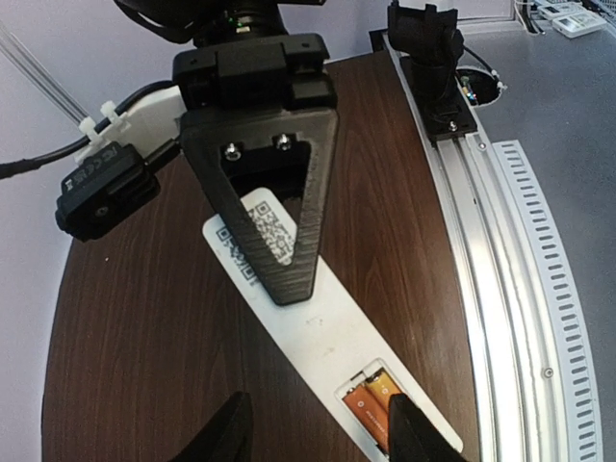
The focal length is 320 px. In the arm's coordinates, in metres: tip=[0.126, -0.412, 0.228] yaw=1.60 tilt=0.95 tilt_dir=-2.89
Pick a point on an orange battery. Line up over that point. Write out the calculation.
Orange battery: at (379, 384)
Where the gripper would land: (338, 407)
Offset right in the picture ~ 0.015 m
Offset up in the picture ~ 0.009 m
Picture right, in the arm's axes = (cos(yaw), sin(yaw)) = (cos(1.60), sin(1.60)) = (-0.029, 1.000)
Picture up, in the arm's axes = (-sin(yaw), cos(yaw)) = (-1.000, -0.029)
Move = offset right * picture right + offset up * picture up = 0.015 * (-0.029, 1.000) + 0.009 * (-1.000, -0.029) = (-0.009, 0.015) m
New position = tip + move = (0.126, -0.412) + (-0.009, 0.015) = (0.117, -0.397) m
Distance to move = sqrt((-0.009)**2 + 0.015**2) = 0.017 m
Lined up already (within 0.02 m)? 0.017 < 0.02, so yes
